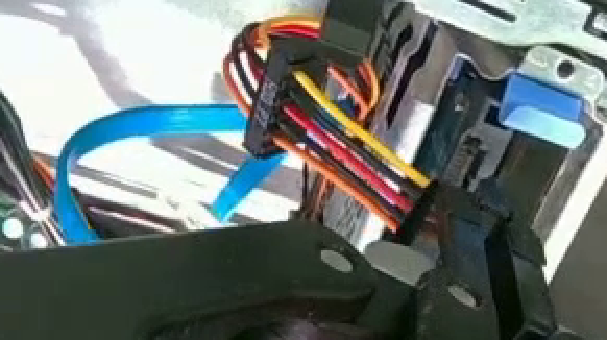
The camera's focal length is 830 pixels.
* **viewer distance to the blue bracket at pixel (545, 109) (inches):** 6.4
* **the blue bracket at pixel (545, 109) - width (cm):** 1.1
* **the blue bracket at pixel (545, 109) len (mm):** 17
